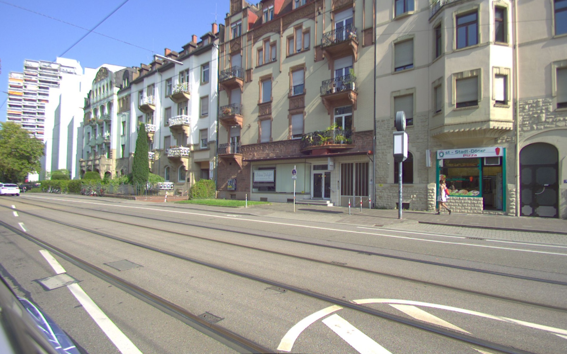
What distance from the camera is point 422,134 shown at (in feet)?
57.8

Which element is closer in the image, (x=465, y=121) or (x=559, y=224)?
(x=559, y=224)

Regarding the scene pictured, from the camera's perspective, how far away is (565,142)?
13682 mm

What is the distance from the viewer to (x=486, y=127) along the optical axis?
1474 cm

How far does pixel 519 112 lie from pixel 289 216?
12.7 metres

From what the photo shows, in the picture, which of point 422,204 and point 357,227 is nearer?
point 357,227

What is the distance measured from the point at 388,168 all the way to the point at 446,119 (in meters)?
4.36

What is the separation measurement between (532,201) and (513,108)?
179 inches

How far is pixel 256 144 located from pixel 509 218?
1861cm

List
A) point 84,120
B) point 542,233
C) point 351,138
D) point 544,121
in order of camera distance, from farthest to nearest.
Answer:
point 84,120 > point 351,138 > point 544,121 > point 542,233

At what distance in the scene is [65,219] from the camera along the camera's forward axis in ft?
41.3

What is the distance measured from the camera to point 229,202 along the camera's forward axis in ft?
76.4

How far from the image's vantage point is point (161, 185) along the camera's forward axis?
32.2 m

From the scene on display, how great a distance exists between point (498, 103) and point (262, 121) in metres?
16.9

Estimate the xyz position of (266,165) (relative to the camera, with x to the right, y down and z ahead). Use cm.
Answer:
(-110, -90, 2547)

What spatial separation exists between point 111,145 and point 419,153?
44254mm

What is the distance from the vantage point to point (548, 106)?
1412 centimetres

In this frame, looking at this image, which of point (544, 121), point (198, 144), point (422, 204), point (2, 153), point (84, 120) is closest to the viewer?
point (544, 121)

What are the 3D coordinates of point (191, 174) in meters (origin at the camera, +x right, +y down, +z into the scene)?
(-9.60, -0.18, 32.22)

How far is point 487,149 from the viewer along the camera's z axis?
15.4 meters

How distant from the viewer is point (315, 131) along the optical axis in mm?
22494

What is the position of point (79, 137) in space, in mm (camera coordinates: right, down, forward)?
(-40843, -7668, 60309)

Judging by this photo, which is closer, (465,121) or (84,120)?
(465,121)
